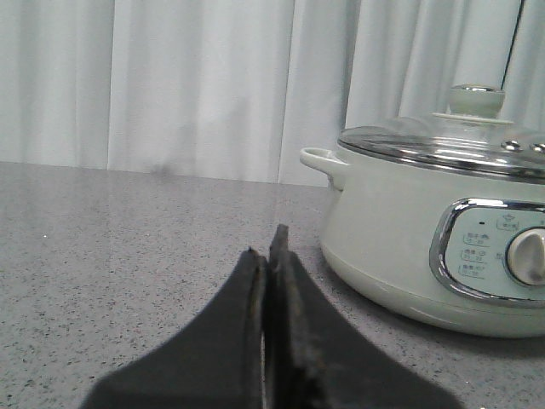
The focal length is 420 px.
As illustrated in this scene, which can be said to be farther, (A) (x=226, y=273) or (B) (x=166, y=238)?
(B) (x=166, y=238)

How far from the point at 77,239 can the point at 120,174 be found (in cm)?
32.0

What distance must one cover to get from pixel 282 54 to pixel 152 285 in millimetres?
501

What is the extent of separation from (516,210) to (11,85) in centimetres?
78.0

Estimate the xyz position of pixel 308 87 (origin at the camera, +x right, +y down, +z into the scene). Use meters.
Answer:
(0.064, -0.177, 0.754)

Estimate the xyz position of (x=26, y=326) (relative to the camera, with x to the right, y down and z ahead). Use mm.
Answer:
(-173, 99, 295)

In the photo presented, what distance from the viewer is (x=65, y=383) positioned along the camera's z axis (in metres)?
0.245

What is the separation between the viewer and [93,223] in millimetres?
504

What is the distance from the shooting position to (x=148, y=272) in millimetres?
392

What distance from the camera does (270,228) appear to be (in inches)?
21.39

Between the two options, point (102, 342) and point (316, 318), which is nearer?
point (316, 318)

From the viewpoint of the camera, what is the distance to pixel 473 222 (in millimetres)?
289

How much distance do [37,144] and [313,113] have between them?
50.3 cm

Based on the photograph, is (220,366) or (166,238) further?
(166,238)

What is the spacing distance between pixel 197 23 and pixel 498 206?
0.597 metres

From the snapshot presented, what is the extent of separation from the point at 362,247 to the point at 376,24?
52.0cm

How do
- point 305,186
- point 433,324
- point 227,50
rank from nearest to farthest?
point 433,324 → point 227,50 → point 305,186

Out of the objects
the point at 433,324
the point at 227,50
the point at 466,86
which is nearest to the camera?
the point at 433,324

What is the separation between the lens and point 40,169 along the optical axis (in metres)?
0.745

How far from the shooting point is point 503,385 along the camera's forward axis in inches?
10.94

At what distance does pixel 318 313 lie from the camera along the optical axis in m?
0.079

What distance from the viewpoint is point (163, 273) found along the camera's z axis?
39.1 centimetres

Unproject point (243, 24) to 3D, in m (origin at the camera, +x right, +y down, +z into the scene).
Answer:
(-0.052, -0.279, 0.727)
